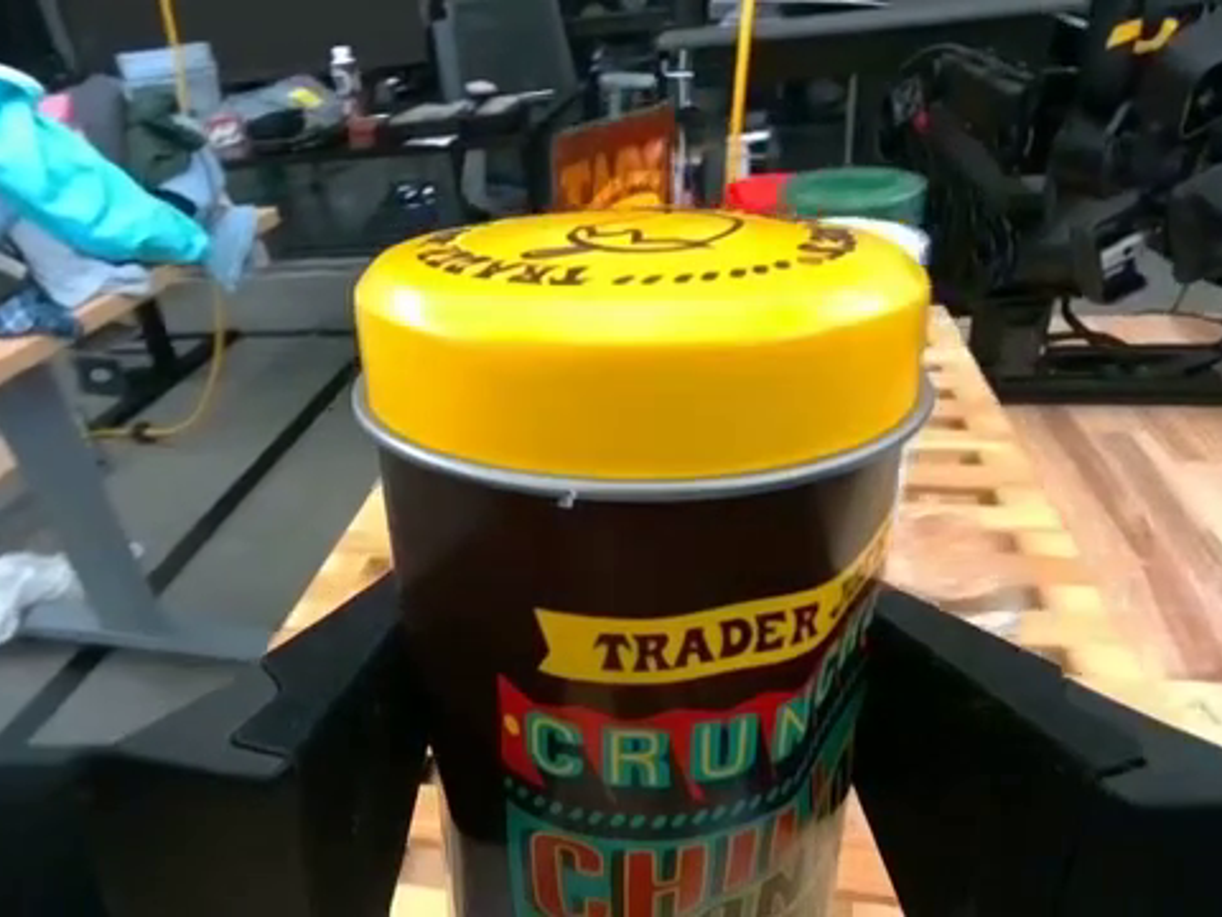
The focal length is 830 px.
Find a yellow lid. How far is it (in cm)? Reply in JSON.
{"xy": [637, 345], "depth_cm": 5.7}
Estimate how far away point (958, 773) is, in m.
0.07
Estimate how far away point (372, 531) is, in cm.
32.5
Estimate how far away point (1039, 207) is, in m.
0.59
